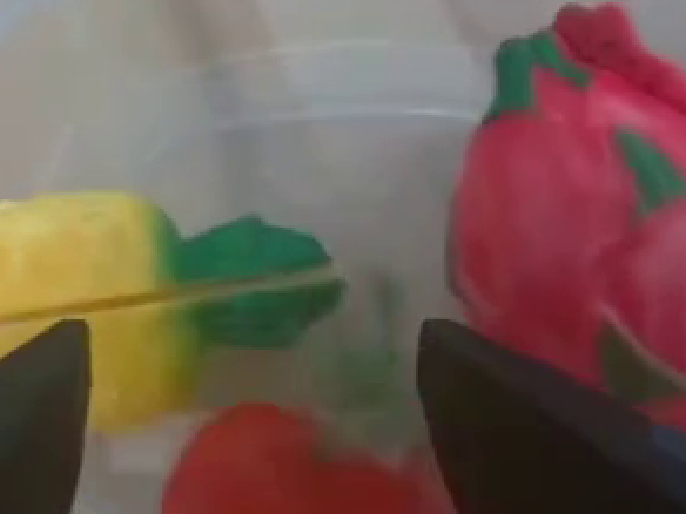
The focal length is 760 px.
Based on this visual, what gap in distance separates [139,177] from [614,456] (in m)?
0.14

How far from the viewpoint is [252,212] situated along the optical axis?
0.587 ft

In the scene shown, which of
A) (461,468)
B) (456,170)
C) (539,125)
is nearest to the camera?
(461,468)

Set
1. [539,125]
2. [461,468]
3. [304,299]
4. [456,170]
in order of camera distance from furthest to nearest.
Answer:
[456,170] > [304,299] > [539,125] > [461,468]

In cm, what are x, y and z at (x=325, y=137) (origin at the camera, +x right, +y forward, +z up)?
(-0.5, 18.2, 2.8)

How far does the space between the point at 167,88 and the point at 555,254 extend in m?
0.12

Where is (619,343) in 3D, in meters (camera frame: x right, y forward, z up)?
(0.037, 0.113, -0.012)

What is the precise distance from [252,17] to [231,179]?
0.149 ft

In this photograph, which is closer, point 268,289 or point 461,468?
point 461,468

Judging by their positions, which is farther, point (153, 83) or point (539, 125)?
point (153, 83)

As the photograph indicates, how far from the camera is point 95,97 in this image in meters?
0.19

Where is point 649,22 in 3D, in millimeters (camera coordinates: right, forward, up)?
(67, 182, 53)

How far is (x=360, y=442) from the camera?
162mm

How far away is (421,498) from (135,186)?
0.338 feet

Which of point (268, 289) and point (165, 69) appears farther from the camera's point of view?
point (165, 69)

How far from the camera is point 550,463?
0.08 m

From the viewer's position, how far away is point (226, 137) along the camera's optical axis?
0.18 meters

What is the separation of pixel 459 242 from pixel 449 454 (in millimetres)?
37

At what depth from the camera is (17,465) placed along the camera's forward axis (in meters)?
0.07

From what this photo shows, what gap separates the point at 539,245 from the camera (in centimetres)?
11.7

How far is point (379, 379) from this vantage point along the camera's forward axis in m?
0.17

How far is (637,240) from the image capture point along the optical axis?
0.11 m

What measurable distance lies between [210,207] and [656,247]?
3.94 inches
